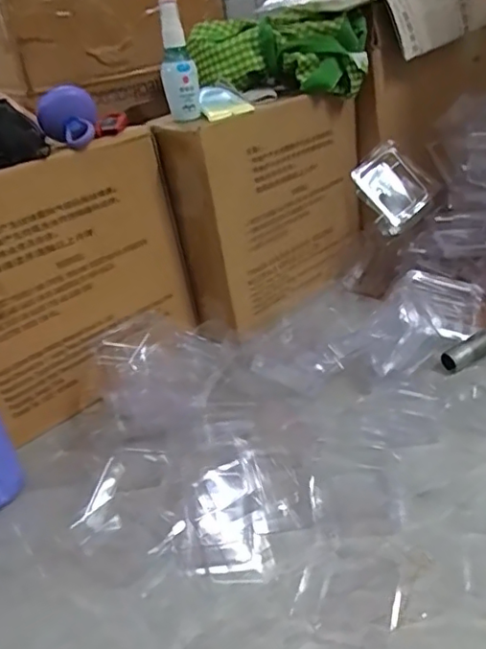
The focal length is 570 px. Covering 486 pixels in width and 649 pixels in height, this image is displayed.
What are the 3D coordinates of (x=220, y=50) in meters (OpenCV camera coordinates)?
(-0.027, -0.353, 0.745)

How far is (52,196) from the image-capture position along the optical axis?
0.590 m

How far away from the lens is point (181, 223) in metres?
0.720

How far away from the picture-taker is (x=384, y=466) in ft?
1.662

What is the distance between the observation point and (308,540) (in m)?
0.455

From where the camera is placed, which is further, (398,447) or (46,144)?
(46,144)

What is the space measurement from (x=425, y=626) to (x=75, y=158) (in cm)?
52.5

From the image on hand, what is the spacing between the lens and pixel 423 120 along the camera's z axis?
0.850 meters

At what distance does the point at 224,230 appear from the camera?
67.6cm

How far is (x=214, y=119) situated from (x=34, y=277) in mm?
263

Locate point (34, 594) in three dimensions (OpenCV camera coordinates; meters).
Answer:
(-0.162, 0.211, 0.455)

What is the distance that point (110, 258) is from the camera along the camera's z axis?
667mm

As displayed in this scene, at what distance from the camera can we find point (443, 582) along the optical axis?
16.09 inches

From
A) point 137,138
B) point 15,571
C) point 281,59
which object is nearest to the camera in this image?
point 15,571

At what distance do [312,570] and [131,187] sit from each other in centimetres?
45.0

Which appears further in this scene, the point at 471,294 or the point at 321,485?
the point at 471,294

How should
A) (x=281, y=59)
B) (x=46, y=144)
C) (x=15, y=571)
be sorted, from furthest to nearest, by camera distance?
(x=281, y=59)
(x=46, y=144)
(x=15, y=571)

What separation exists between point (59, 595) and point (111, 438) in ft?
0.578

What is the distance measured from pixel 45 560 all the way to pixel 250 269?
40.0 cm

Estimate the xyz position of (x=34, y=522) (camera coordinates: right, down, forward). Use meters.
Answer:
(-0.186, 0.178, 0.523)

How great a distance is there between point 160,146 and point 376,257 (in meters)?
0.325

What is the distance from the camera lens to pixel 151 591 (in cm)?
43.6

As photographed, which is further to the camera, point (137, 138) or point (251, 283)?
point (251, 283)
